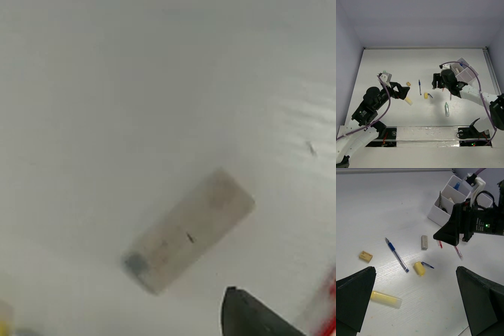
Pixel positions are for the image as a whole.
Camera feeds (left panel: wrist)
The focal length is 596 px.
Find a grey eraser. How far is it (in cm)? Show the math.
Position in the image: (188, 230)
Endpoints: (133, 280), (239, 184)
Span in the image = √((239 − 133)² + (280 − 184)²) = 143 px
Actual span ≈ 5.9 cm
Depth = focal length × actual span / span in the image = 596 × 5.9 / 143 = 24.6 cm
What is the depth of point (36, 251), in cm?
26.0
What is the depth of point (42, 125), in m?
0.262
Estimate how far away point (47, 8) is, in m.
0.264
